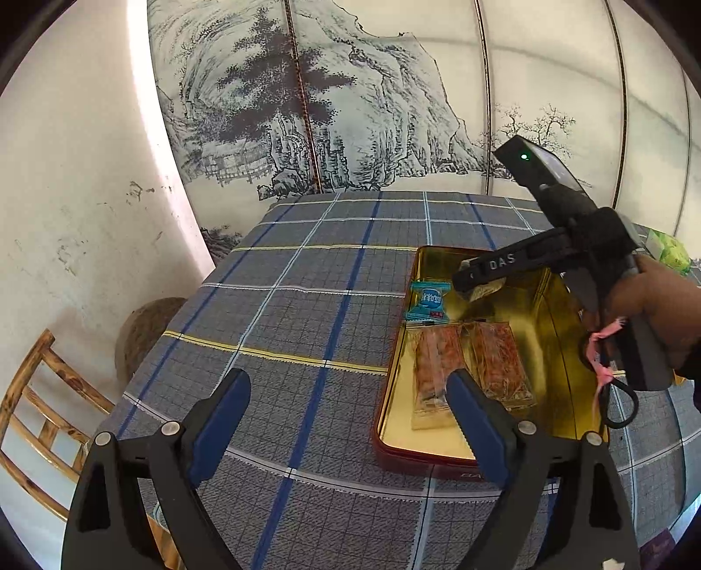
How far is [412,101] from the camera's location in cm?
54.3

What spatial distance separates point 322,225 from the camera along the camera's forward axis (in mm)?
500

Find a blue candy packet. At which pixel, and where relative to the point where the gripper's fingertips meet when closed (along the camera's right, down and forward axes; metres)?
(427,301), offset (0.080, -0.032, 0.135)

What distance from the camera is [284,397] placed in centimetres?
22.7

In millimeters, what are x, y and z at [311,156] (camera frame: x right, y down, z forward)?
(-104, -396, 679)

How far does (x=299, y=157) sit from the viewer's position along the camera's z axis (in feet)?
2.232

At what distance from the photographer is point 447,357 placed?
21.5cm

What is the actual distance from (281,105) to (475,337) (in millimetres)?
721

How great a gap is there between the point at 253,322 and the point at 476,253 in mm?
278

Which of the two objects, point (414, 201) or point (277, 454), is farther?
point (414, 201)

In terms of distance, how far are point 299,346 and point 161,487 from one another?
0.232 metres

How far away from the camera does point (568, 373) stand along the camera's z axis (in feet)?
0.611

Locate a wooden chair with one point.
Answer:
(45, 409)

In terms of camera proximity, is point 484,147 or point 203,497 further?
point 484,147

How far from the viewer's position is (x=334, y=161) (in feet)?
2.242

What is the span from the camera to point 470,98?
507mm

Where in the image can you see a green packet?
(670, 250)

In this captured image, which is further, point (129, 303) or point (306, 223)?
point (129, 303)

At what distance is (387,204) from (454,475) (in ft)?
1.682

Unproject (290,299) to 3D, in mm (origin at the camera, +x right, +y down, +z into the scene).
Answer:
(-74, 2, 334)
